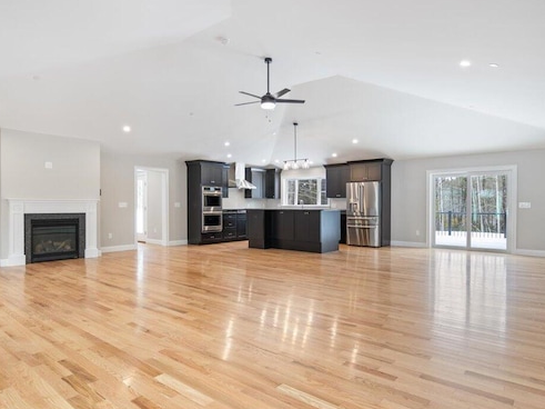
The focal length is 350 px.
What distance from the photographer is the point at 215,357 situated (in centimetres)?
253

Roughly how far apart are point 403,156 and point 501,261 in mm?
3479

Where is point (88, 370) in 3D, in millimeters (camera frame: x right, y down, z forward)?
(-1222, 1100, 2271)

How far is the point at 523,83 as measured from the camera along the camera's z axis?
166 inches

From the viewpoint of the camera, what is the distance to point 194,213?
32.2ft

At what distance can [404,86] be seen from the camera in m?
5.41

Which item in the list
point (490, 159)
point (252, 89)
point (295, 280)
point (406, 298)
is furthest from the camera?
point (490, 159)

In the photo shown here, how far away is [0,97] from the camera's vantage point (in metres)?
5.28

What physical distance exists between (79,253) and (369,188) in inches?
282

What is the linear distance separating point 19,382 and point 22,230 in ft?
17.4

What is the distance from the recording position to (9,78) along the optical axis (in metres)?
4.82

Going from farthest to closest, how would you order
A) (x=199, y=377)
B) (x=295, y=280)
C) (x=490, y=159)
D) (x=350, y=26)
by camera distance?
(x=490, y=159) → (x=295, y=280) → (x=350, y=26) → (x=199, y=377)

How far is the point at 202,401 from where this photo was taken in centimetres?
194

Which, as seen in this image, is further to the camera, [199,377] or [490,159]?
[490,159]

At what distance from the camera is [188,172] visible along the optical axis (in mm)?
10052

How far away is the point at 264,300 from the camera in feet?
13.4

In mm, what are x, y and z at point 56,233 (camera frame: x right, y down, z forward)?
(-4348, 593, 6907)

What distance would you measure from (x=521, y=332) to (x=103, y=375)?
3.37 meters

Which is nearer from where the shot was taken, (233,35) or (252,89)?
(233,35)

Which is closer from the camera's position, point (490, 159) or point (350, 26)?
point (350, 26)

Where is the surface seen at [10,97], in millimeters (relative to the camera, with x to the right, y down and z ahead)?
(-4051, -1653, 5329)

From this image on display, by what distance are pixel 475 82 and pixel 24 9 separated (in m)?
4.89

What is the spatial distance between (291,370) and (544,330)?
242cm
